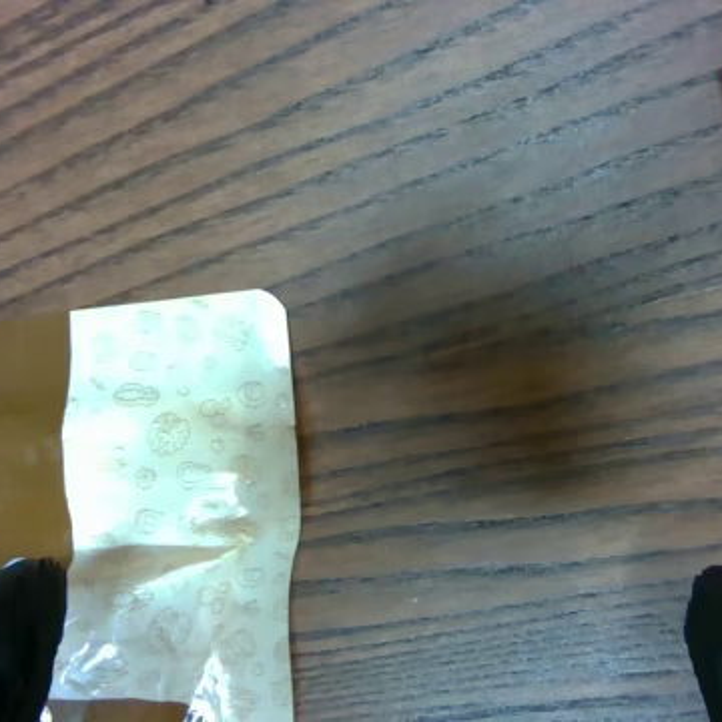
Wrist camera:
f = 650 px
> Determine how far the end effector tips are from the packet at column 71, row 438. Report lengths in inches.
Distance is 3.2 inches.
